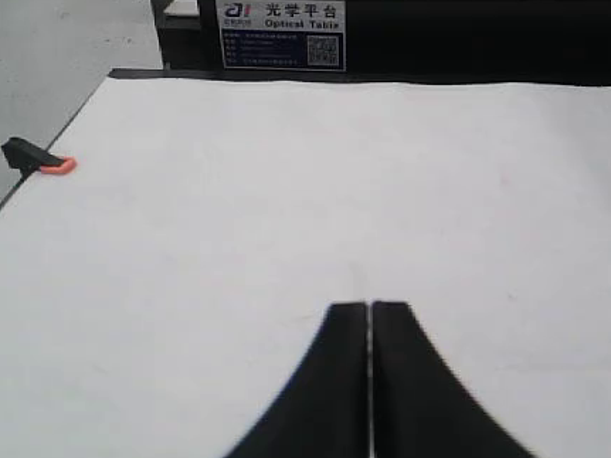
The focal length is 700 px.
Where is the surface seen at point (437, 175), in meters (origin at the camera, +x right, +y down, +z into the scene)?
(0.086, -0.035, 0.451)

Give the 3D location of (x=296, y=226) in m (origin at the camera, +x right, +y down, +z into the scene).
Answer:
(-0.005, -0.002, 0.419)

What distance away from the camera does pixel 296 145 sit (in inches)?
19.20

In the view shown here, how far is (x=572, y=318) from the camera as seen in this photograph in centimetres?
34.7

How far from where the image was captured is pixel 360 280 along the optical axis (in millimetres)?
379

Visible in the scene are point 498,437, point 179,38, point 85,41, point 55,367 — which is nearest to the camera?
point 498,437

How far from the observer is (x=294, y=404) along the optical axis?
8.7cm

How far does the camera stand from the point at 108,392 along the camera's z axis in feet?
1.095

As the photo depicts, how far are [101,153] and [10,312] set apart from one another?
0.149 meters

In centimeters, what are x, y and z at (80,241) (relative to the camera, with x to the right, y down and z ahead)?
(-12.9, 0.6, 41.8)

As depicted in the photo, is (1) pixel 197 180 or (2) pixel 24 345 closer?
(2) pixel 24 345

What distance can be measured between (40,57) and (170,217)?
2.036 m

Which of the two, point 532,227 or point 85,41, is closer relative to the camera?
point 532,227

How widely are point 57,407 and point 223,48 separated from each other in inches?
15.53

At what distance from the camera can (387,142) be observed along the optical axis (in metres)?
0.485

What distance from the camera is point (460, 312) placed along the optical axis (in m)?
0.355

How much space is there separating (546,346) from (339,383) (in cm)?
27.0

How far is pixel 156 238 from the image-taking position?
1.368 ft

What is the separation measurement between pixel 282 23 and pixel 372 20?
80mm

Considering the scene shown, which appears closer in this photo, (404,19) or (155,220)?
(155,220)

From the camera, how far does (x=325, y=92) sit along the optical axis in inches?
21.53

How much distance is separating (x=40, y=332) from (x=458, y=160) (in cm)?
26.9

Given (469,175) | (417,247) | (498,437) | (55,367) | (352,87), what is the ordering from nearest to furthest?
(498,437), (55,367), (417,247), (469,175), (352,87)
